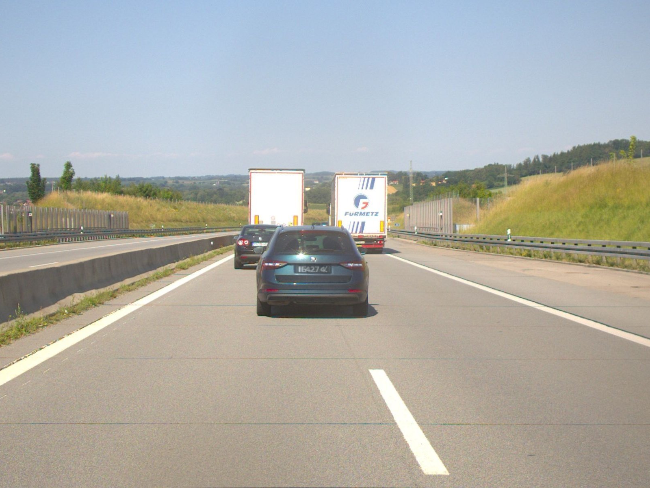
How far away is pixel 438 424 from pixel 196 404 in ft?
7.19

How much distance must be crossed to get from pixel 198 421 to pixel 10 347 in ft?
21.4

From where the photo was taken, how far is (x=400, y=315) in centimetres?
2304

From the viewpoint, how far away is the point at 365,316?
22.4 m

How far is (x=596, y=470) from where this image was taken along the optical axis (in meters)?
8.68

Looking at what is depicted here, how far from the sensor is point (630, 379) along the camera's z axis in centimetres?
1372

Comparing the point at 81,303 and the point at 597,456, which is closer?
the point at 597,456

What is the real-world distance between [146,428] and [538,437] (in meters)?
2.84

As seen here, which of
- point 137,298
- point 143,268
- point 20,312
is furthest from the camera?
point 143,268

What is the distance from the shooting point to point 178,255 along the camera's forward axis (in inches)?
1714

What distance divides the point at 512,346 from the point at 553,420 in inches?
260

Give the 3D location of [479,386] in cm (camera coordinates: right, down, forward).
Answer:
(145, 132, 1300)

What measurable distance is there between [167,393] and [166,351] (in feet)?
13.0

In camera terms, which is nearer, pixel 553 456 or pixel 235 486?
pixel 235 486

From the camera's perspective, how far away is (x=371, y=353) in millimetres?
16210

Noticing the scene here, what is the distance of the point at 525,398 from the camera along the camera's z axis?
12322mm

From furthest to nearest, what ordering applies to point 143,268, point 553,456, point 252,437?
1. point 143,268
2. point 252,437
3. point 553,456

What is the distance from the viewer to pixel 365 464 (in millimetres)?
8730

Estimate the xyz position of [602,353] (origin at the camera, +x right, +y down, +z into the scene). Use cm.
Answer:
(329, 128, 1657)

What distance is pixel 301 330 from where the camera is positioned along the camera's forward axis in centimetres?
1949

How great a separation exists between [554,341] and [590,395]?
5614 millimetres

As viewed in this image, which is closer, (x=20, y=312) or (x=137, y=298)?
(x=20, y=312)

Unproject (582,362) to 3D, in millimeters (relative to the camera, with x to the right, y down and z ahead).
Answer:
(2836, 1290, 15367)
